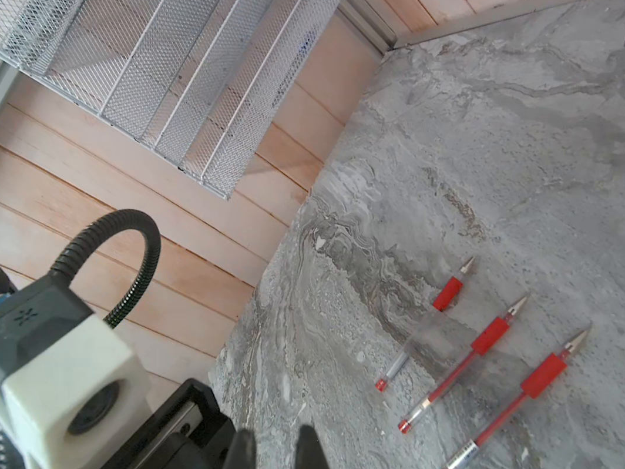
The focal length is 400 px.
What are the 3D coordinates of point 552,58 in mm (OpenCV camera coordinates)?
(223, -155, 389)

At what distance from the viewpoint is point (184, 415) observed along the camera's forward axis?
0.155 m

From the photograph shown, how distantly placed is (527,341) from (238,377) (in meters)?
0.394

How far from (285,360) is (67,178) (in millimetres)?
386

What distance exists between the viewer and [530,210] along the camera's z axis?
33.7 cm

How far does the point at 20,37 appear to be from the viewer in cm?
38.5

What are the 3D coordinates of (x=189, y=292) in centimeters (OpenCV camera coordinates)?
(-21.1, 9.0, 64.6)

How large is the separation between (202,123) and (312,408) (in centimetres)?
36.3

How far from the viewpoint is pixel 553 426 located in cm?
26.1

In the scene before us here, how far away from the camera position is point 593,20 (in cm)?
37.2

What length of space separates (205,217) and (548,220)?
0.470 metres

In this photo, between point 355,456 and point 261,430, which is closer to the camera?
point 355,456

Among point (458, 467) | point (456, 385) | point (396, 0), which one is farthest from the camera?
point (396, 0)

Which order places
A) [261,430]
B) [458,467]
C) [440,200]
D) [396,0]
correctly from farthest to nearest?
[396,0] > [261,430] > [440,200] > [458,467]

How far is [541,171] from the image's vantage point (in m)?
0.345

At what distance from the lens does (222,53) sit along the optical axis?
1.699ft

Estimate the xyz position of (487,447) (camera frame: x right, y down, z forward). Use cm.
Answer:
(11.8, 13.5, 28.4)

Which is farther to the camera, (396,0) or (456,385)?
(396,0)

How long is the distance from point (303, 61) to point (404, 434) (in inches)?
16.85

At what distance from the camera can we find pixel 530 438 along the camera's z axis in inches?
10.53

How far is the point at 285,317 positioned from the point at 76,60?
0.401 meters

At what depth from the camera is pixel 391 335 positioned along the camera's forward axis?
391 mm

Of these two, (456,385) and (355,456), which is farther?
(355,456)
